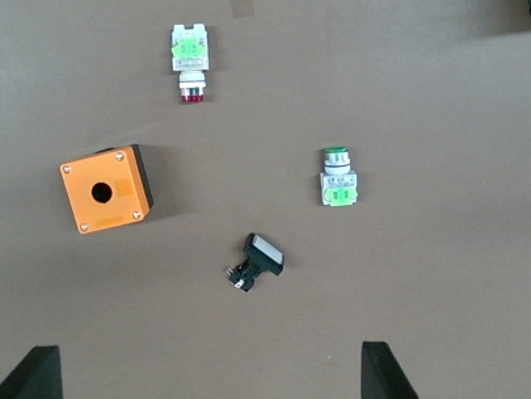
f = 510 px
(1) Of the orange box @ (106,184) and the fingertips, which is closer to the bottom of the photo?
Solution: The fingertips are nearer the bottom of the photo than the orange box @ (106,184).
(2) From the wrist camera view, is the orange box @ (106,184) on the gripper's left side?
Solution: yes
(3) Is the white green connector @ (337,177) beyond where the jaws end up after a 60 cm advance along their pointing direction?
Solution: no
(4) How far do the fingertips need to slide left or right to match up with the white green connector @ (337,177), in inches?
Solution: About 4.3 in to the right, I think.
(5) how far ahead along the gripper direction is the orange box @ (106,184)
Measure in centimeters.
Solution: 37.4 cm from the fingertips.
